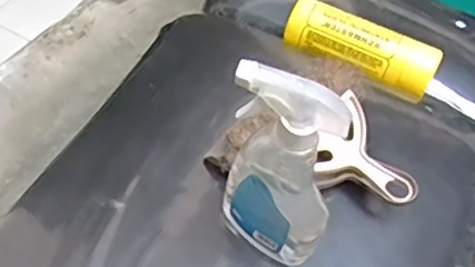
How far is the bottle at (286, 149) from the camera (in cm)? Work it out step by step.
Edges: (302, 76), (259, 251)
Physical span ≈ 15.2 cm
Apparent span = √((302 − 259)² + (251 − 76)²) = 180 px
Focal length ≈ 650 px
Depth = focal length × physical span ÷ apparent span = 650 × 15.2 ÷ 180 = 54.9 cm
